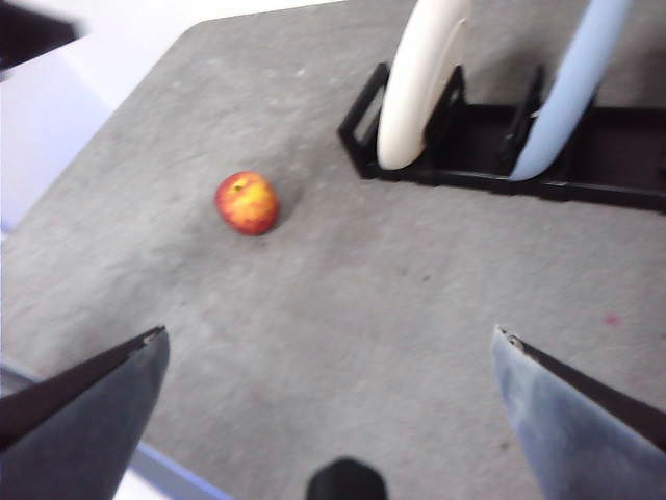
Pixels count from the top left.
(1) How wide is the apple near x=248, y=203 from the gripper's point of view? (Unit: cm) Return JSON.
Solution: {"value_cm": 6.8}
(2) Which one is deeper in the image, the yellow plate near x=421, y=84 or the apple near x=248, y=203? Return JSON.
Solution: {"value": "apple"}
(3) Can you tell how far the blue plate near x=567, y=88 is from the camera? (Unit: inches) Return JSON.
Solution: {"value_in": 12.9}
